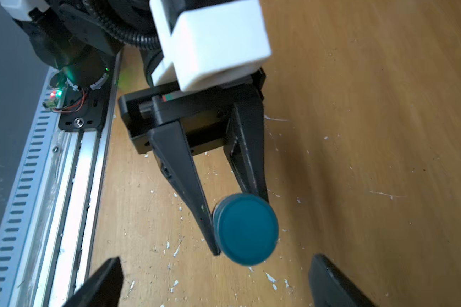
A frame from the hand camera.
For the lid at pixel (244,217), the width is 3.3 cm.
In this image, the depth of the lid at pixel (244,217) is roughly 12.3 cm.
